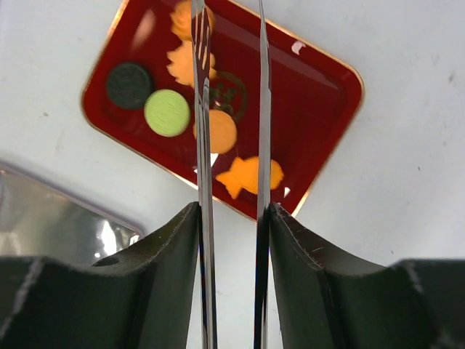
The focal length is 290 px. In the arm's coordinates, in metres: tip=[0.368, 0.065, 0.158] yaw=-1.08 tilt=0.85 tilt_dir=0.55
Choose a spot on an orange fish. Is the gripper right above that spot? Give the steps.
Orange fish: at (241, 177)
Where the gripper would land: (244, 188)
Error right in the picture ≈ -0.003 m
Error up in the picture ≈ 0.009 m
Picture right, in the arm's axes = (cos(yaw), sin(yaw)) = (cos(-1.08), sin(-1.08)) = (0.471, -0.882)
Picture up, in the arm's axes = (-sin(yaw), cos(yaw)) = (0.882, 0.471)
Move = error right × picture right + error up × picture up = -0.003 × (0.471, -0.882) + 0.009 × (0.882, 0.471) = (0.007, 0.007) m
Goal = tip + move = (0.368, 0.065) + (0.007, 0.007) = (0.375, 0.072) m
Distance to move = √(0.007² + 0.007²) = 0.010 m
Lined up (within 0.02 m)? 0.010 < 0.02, so yes
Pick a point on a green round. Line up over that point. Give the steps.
Green round: at (167, 112)
Where the gripper would land: (244, 188)
Error right in the picture ≈ -0.074 m
Error up in the picture ≈ 0.074 m
Picture right, in the arm's axes = (cos(yaw), sin(yaw)) = (cos(-1.08), sin(-1.08)) = (0.471, -0.882)
Picture up, in the arm's axes = (-sin(yaw), cos(yaw)) = (0.882, 0.471)
Move = error right × picture right + error up × picture up = -0.074 × (0.471, -0.882) + 0.074 × (0.882, 0.471) = (0.030, 0.100) m
Goal = tip + move = (0.368, 0.065) + (0.030, 0.100) = (0.398, 0.165) m
Distance to move = √(0.030² + 0.100²) = 0.104 m
Lined up before the move (within 0.02 m)? 0.104 ≥ 0.02, so no
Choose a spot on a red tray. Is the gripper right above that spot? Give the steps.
Red tray: at (317, 90)
Where the gripper would land: (244, 188)
Error right in the picture ≈ 0.070 m
Error up in the picture ≈ 0.093 m
Picture right, in the arm's axes = (cos(yaw), sin(yaw)) = (cos(-1.08), sin(-1.08)) = (0.471, -0.882)
Picture up, in the arm's axes = (-sin(yaw), cos(yaw)) = (0.882, 0.471)
Move = error right × picture right + error up × picture up = 0.070 × (0.471, -0.882) + 0.093 × (0.882, 0.471) = (0.115, -0.018) m
Goal = tip + move = (0.368, 0.065) + (0.115, -0.018) = (0.483, 0.047) m
Distance to move = √(0.115² + (-0.018)²) = 0.116 m
Lined up (within 0.02 m)? 0.116 ≥ 0.02, so no
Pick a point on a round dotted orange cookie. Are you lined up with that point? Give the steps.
Round dotted orange cookie: at (223, 131)
Where the gripper would land: (244, 188)
Error right in the picture ≈ -0.020 m
Error up in the picture ≈ 0.055 m
Picture right, in the arm's axes = (cos(yaw), sin(yaw)) = (cos(-1.08), sin(-1.08)) = (0.471, -0.882)
Picture up, in the arm's axes = (-sin(yaw), cos(yaw)) = (0.882, 0.471)
Move = error right × picture right + error up × picture up = -0.020 × (0.471, -0.882) + 0.055 × (0.882, 0.471) = (0.039, 0.044) m
Goal = tip + move = (0.368, 0.065) + (0.039, 0.044) = (0.407, 0.109) m
Distance to move = √(0.039² + 0.044²) = 0.059 m
Lined up (within 0.02 m)? 0.059 ≥ 0.02, so no
